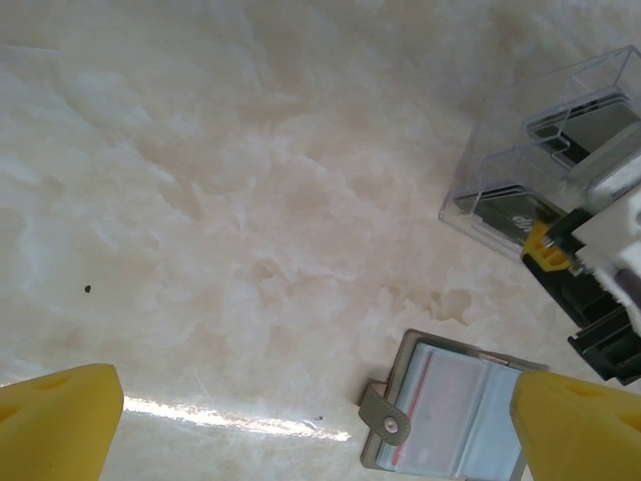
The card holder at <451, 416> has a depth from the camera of 29.8 centimeters.
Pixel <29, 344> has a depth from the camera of 20.5 centimeters.
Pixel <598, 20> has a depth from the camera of 32.2 centimeters.
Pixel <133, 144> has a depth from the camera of 21.3 centimeters.
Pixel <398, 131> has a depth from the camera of 26.8 centimeters.
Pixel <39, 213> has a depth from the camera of 20.0 centimeters.
